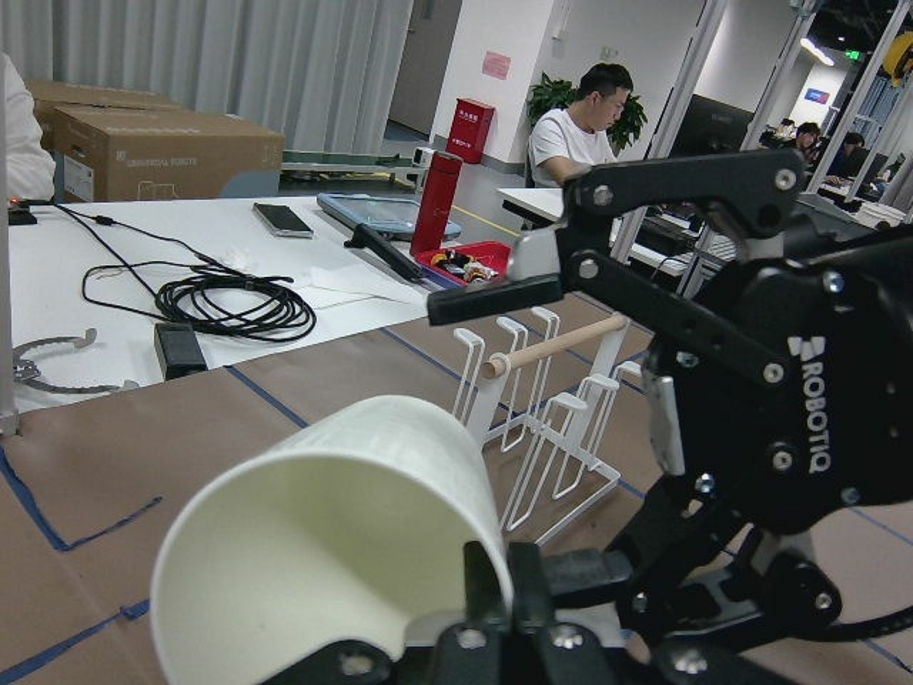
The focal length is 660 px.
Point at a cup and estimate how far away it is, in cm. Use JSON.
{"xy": [331, 538], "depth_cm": 20.2}
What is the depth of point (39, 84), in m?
2.79
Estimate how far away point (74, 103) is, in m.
2.70
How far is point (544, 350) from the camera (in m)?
0.55
